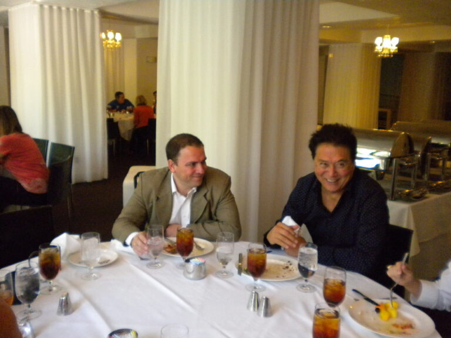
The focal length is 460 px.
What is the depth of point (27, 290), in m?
1.44
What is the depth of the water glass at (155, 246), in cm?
191.0
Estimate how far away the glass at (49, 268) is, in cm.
161.4
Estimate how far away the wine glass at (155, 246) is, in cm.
191.0
